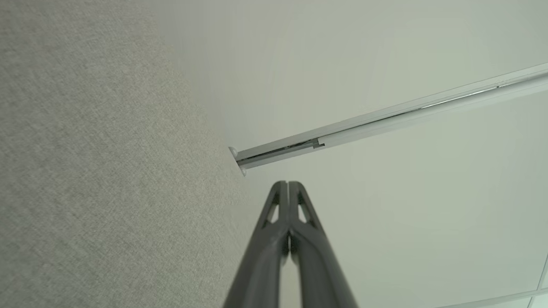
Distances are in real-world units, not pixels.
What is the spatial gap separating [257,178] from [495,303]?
1256 millimetres

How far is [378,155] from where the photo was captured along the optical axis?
0.78 metres

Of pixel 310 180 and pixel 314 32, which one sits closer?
pixel 314 32

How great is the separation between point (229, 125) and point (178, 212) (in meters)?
0.54

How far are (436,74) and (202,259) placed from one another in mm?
724

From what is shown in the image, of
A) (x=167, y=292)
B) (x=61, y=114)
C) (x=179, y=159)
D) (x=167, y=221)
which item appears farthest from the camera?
(x=179, y=159)

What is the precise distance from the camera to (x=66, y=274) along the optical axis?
0.472ft

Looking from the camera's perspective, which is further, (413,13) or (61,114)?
(413,13)

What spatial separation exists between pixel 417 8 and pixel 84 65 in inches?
26.92

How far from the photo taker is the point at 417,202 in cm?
84.3

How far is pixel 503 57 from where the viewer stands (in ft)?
2.05

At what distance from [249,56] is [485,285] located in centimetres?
136.8

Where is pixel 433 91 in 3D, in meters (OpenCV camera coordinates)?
(0.445, -0.176, 0.679)

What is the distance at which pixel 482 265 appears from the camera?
0.96 metres

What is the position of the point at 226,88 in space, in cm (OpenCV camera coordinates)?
(-12.5, -17.8, 71.3)

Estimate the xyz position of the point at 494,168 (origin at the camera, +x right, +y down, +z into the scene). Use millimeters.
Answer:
(723, 45, 759)

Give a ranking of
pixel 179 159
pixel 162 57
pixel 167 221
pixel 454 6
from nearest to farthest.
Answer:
pixel 167 221
pixel 179 159
pixel 162 57
pixel 454 6

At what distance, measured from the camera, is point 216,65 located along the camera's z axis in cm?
68.5

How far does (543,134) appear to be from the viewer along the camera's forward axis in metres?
0.69

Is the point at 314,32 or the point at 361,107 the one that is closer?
the point at 314,32

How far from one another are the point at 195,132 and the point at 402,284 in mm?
1139

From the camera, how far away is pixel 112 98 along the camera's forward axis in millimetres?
219

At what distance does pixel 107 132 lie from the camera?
0.663 feet
